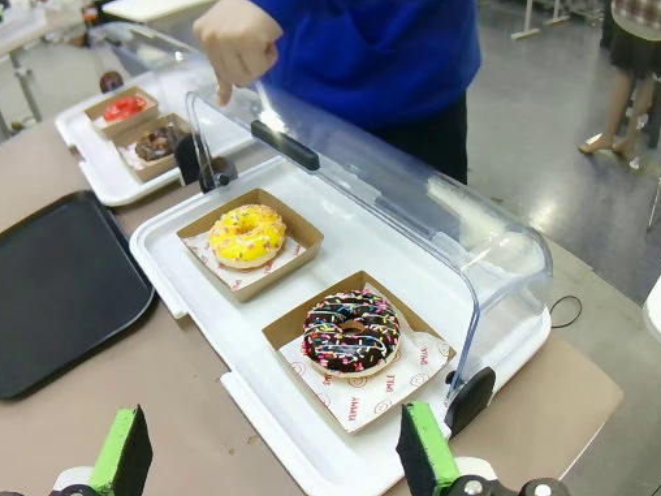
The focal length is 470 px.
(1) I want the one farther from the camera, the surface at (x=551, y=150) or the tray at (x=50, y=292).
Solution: The surface at (x=551, y=150).
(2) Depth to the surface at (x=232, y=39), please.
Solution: 0.400 m.
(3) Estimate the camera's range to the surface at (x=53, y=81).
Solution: 3.209 m.
